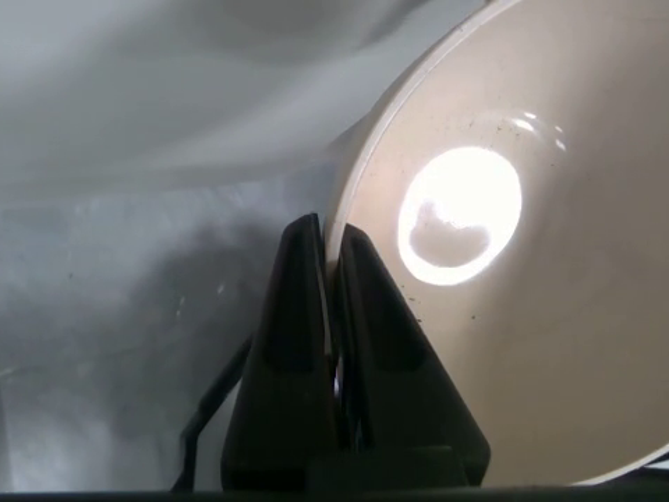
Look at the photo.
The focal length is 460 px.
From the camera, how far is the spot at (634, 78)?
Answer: 14.6 cm.
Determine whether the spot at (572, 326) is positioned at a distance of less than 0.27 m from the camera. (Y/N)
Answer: Y.
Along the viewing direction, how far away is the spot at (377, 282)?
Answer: 9.4 cm from the camera.
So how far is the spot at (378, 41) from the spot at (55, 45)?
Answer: Best guess: 15.7 cm.
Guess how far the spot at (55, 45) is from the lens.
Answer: 18.3 cm from the camera.
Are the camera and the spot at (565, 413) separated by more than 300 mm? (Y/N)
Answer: N.
